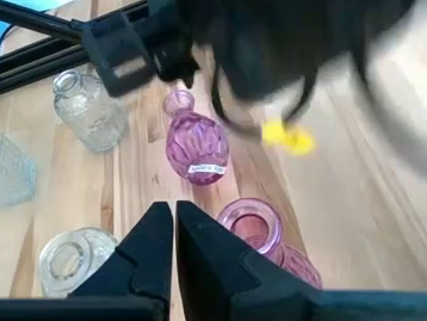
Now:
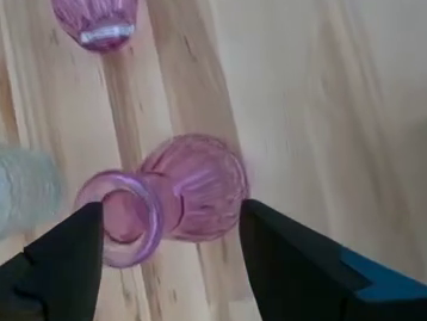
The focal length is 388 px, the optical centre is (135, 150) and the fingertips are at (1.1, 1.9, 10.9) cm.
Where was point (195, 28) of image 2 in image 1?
[269, 178]
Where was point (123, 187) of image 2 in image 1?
[254, 212]
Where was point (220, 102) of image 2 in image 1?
[290, 227]
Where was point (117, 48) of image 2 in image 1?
[209, 183]
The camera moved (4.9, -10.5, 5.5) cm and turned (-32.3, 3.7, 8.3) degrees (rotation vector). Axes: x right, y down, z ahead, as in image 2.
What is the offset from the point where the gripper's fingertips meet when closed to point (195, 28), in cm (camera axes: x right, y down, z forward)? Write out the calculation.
Same point in image 1: (269, 178)
Lens distortion: small
Corrected for the turn = (269, 178) rotated by (32.3, -3.7, -8.3) degrees = (244, -77)
Shift in y = -77 − 28 = -105 px
Pixels from centre = -77 − 150 = -227 px
Depth = (focal length × move down − pixels from centre × move ahead) / shift = (388 × (-10.5) − (-227) × 5.5) / (-105) = (-4074 − (-1248.5)) / (-105) = -2825.5 / (-105) = 26.9 cm
Right of the camera = (x − centre x) × depth / focal length = (195 − 135) × 26.9 / 388 = 4.2 cm
Down from the camera = (y − centre y) × depth / focal length = (28 − 150) × 26.9 / 388 = -8.5 cm
Offset = (right, down, depth) − fingertips = (4.2, -8.5, 26.9) − (1.1, 1.9, 10.9) = (3.1, -10.4, 16.0) cm
Would closing now pinch that exact spot? no
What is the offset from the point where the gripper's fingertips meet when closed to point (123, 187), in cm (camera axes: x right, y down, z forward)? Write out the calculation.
Same point in image 1: (254, 212)
Lens distortion: small
Corrected for the turn = (254, 212) rotated by (32.3, -3.7, -8.3) degrees = (227, -33)
Shift in y = -33 − 187 = -220 px
Pixels from centre = -33 − 150 = -183 px
Depth = (focal length × move down − pixels from centre × move ahead) / shift = (388 × (-10.5) − (-183) × 5.5) / (-220) = (-4074 − (-1006.5)) / (-220) = -3067.5 / (-220) = 13.9 cm
Right of the camera = (x − centre x) × depth / focal length = (123 − 135) × 13.9 / 388 = -0.4 cm
Down from the camera = (y − centre y) × depth / focal length = (187 − 150) × 13.9 / 388 = 1.3 cm
Offset = (right, down, depth) − fingertips = (-0.4, 1.3, 13.9) − (1.1, 1.9, 10.9) = (-1.5, -0.6, 3.0) cm
Would closing now pinch that exact spot? no
